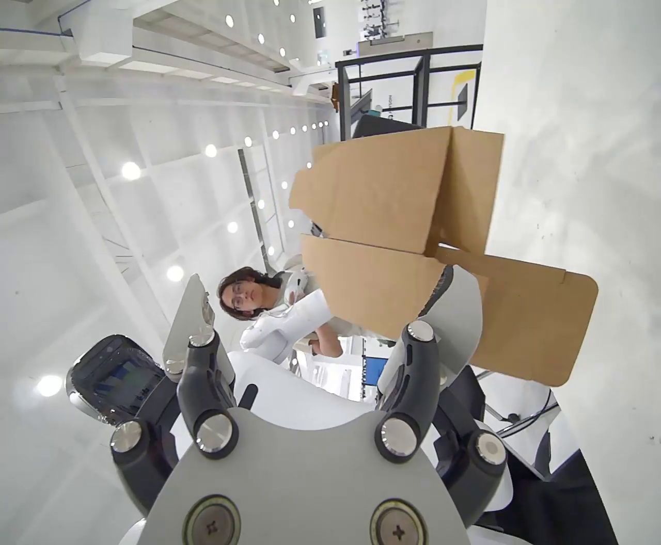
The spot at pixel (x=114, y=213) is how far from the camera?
2.86m

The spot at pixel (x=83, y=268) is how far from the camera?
2.59m

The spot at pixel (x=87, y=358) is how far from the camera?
0.47m

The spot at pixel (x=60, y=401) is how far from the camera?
2.59m

